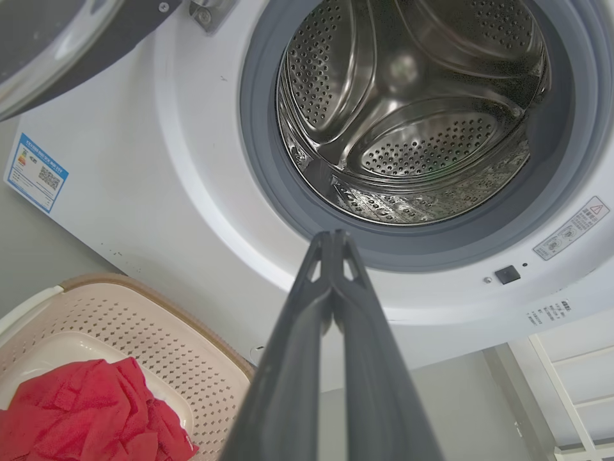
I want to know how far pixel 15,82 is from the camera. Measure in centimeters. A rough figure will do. 13 cm
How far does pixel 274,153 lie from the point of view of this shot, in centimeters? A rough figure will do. 36 cm
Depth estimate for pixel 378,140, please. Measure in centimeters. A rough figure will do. 70 cm
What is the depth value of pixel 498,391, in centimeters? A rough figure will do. 141 cm
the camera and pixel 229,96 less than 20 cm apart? no
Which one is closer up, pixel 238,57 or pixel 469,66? pixel 238,57
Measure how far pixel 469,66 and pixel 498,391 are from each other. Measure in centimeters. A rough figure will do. 149 cm
